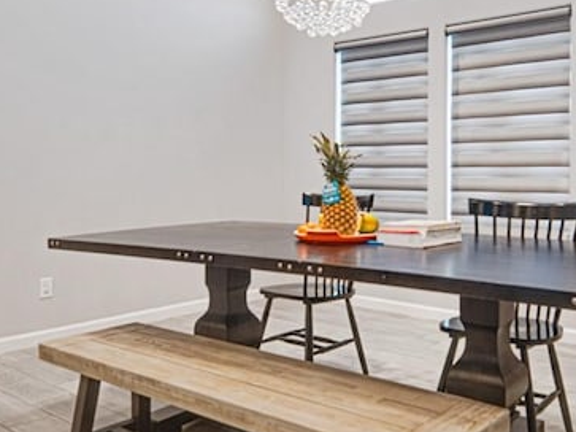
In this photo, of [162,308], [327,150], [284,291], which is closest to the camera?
[327,150]

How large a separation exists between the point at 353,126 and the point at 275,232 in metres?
2.19

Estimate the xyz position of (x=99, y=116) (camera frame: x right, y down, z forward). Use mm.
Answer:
(-1196, -644, 4167)

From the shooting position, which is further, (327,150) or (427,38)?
(427,38)

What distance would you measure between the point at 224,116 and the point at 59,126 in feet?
4.09

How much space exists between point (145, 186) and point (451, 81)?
2.22 m

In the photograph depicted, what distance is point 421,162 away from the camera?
14.5ft

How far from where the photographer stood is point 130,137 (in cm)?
433

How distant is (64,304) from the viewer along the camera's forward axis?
13.5 ft

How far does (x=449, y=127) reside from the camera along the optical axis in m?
4.18

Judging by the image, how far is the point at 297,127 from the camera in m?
5.14

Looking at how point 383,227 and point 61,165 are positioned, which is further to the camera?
point 61,165

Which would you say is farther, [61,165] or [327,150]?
[61,165]

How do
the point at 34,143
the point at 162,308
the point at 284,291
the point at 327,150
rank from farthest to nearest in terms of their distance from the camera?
1. the point at 162,308
2. the point at 34,143
3. the point at 284,291
4. the point at 327,150

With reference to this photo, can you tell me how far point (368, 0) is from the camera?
10.6 ft

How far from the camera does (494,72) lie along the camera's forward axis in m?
3.93

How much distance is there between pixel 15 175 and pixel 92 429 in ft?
6.25

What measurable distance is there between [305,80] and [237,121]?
0.67 meters

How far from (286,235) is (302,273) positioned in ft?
2.47

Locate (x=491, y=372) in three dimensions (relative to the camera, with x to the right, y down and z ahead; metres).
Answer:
(0.62, 0.48, 1.86)

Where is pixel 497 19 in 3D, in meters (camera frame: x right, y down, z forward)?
(1.35, -1.27, 3.82)

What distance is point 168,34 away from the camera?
447 centimetres

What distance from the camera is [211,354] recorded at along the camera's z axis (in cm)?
219
